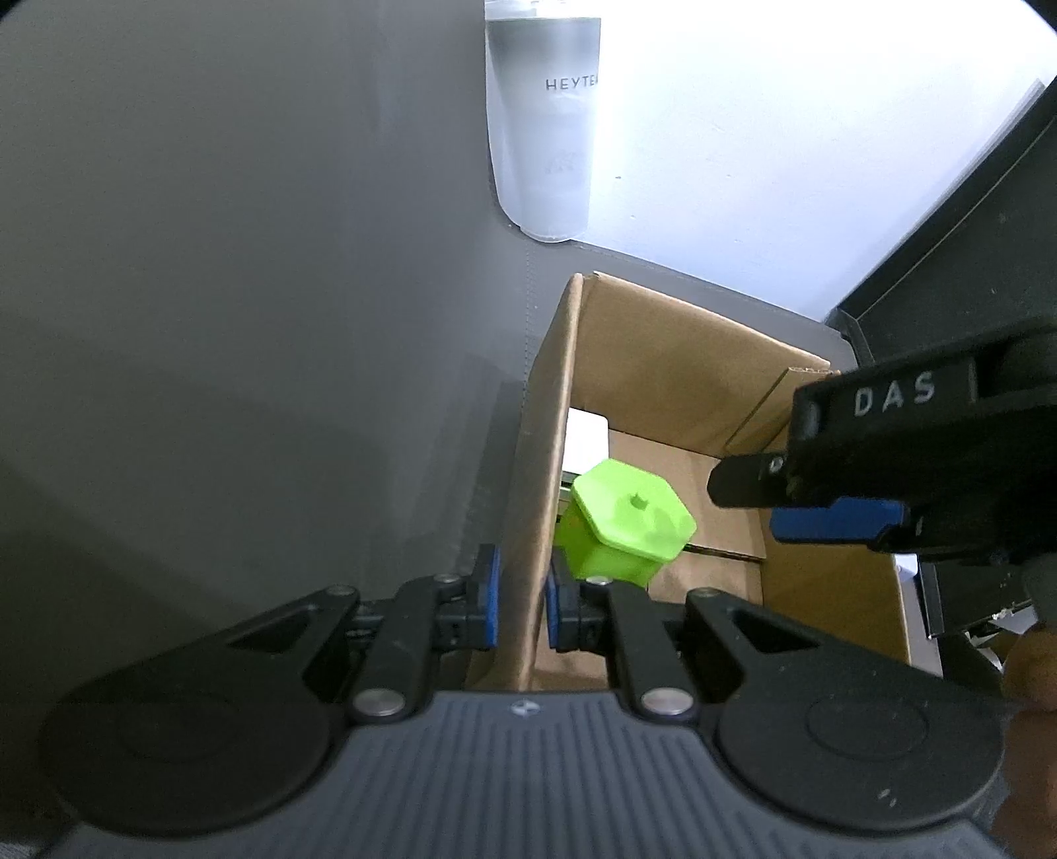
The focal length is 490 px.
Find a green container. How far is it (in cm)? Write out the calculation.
Position in the image: (625, 523)
Edge pixels: (567, 508), (682, 549)
Apparent span = √((682 - 567)² + (549 - 508)²) = 122 px
Actual span ≈ 4.9 cm
Distance from the camera = focal length · actual span / apparent span = 490 · 4.9 / 122 = 19.7 cm
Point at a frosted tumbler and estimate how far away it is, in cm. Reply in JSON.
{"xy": [545, 61], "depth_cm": 25.1}
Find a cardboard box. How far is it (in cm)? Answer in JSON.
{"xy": [673, 374], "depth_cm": 24.9}
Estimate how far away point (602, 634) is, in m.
0.09
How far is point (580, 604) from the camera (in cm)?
9.7
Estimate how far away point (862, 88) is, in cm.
25.6
